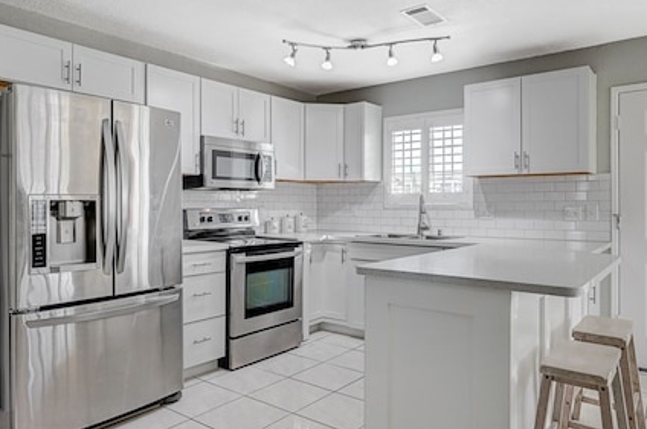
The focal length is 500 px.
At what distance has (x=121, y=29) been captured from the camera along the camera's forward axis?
3.43m

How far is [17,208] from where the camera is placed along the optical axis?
7.84 feet

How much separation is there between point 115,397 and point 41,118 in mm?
1530

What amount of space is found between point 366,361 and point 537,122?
2.50 meters

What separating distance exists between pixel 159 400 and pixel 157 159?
4.73ft

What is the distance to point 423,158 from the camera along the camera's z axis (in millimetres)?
4723

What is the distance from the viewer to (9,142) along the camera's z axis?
7.87ft

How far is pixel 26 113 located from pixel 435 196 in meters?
3.36

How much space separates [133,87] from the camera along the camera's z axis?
11.3ft

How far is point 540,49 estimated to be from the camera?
3819mm

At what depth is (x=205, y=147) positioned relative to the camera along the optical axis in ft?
12.5

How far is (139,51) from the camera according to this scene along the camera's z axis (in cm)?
377

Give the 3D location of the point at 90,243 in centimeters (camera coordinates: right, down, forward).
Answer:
(-124, 15, 265)

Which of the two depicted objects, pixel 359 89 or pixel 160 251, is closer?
pixel 160 251

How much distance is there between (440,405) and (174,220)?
74.5 inches

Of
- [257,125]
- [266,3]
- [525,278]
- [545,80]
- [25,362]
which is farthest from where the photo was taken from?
[257,125]

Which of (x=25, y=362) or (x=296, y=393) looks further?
(x=296, y=393)

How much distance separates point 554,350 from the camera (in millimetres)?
2028

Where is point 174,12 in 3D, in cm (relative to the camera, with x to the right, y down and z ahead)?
(-94, -128, 312)

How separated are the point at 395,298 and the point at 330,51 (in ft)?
7.90

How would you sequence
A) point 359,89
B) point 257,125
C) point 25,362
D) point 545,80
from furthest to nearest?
1. point 359,89
2. point 257,125
3. point 545,80
4. point 25,362

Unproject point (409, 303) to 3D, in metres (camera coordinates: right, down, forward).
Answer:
(0.36, 0.36, 2.05)

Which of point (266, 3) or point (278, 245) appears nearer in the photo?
point (266, 3)
